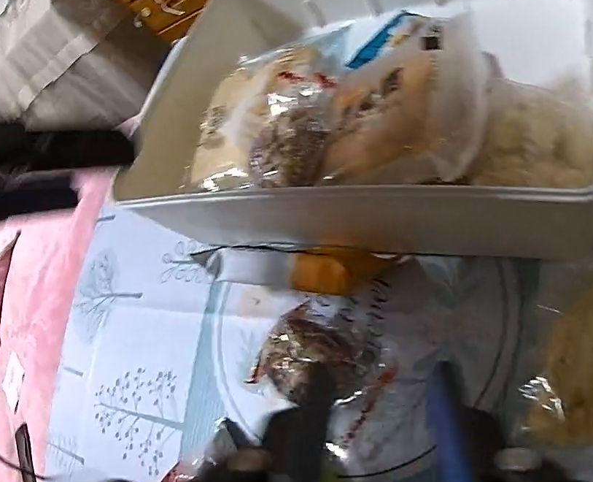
1. Give me the depth of pixel (x=52, y=90). (Unit: millimetres)
1485 mm
2. distance from camera to pixel (x=322, y=307), in millimetres?
275 mm
3. Need to know how much deeper pixel (x=141, y=191) is than pixel (x=270, y=399). (Unit: millimetres)
45 mm
